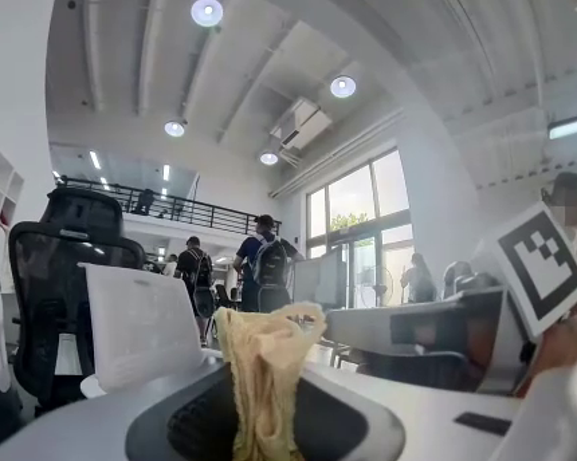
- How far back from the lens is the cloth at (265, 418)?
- 7 cm
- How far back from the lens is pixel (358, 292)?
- 483 cm
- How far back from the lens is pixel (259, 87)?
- 456 cm
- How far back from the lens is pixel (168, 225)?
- 460 cm
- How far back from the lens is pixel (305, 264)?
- 197 cm
